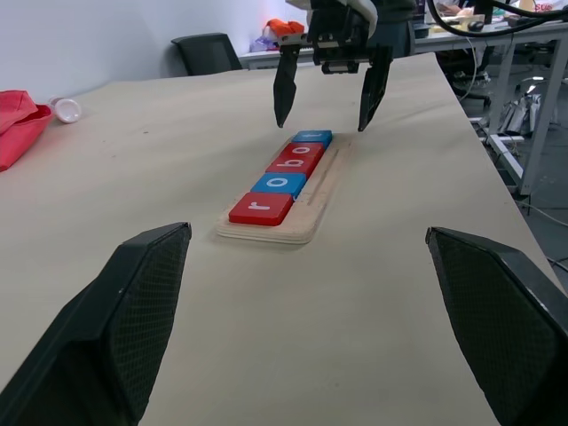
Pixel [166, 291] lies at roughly 8.1 cm from the camera.
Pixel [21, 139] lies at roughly 41.1 cm from the camera.
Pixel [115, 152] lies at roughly 38.6 cm from the camera.
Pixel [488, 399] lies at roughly 7.3 cm from the camera.
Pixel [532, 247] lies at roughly 15.9 cm from the camera.
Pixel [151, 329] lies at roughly 7.1 cm from the camera.
